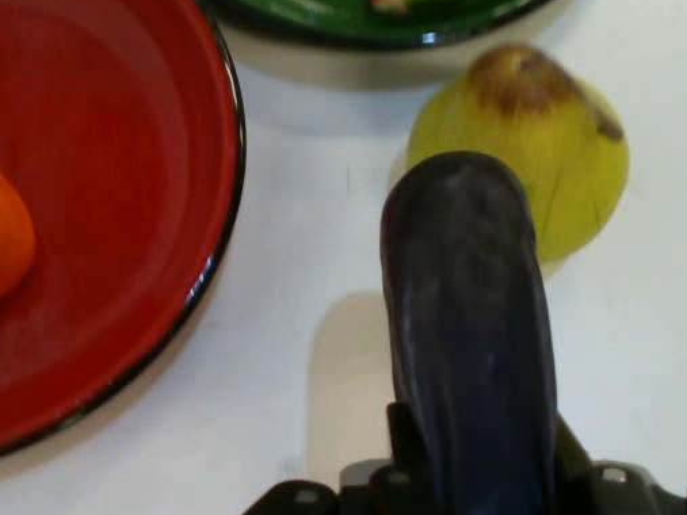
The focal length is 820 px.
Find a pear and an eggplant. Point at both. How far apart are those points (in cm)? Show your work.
Pear: at (569, 147), depth ≈ 26.8 cm
Eggplant: at (468, 365), depth ≈ 16.0 cm
Difference across the image ≈ 8.2 cm
Depth difference = 26.8 - 16.0 = 10.8 cm
Distance = √(difference across the image² + depth difference²) = √(8.2² + 10.8²) = 13.6 cm
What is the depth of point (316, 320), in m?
0.325
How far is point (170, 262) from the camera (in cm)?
31.8
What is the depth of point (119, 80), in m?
0.347
